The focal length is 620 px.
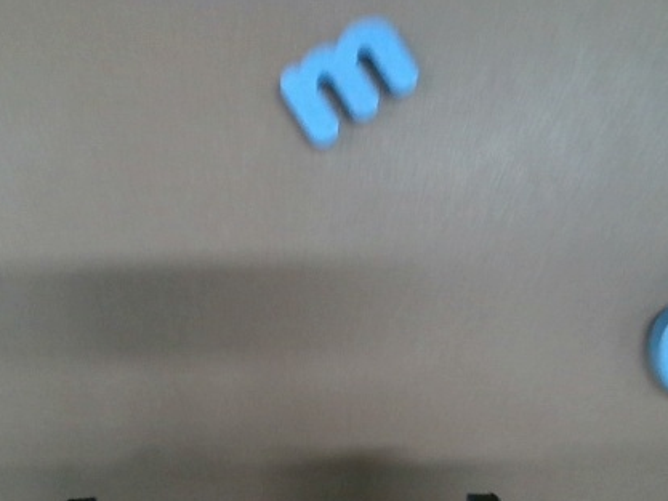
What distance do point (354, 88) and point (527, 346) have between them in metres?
0.094

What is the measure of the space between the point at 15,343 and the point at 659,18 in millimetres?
223

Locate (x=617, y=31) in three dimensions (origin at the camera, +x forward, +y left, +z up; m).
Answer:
(0.189, -0.085, 0.065)

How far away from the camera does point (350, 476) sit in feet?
0.639

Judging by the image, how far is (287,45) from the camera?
0.625 feet

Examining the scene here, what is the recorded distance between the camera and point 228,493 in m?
0.196

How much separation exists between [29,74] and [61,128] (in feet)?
0.063

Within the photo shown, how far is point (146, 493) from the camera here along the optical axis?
196 millimetres

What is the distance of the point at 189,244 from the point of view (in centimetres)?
19.3

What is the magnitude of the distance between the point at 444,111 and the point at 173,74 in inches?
3.28

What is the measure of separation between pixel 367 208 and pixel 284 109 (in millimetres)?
39

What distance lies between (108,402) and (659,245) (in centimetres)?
17.9

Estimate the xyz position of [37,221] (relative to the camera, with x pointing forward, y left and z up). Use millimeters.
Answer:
(194, 93, 9)

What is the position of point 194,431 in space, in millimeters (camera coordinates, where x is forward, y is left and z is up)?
(195, 45, -58)

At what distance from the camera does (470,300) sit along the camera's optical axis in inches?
7.57

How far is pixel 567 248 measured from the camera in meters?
0.191

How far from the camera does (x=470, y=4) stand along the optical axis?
0.620 ft

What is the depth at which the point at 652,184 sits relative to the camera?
0.623 ft
